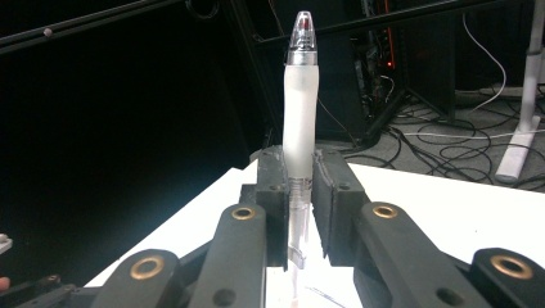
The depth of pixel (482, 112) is 4.9 ft.
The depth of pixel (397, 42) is 5.4 ft.
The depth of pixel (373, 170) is 1.4 ft.
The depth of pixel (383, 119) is 5.3 ft.
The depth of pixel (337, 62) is 4.4 ft.
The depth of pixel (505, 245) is 0.8 ft.
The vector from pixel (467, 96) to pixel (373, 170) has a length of 5.3 ft.
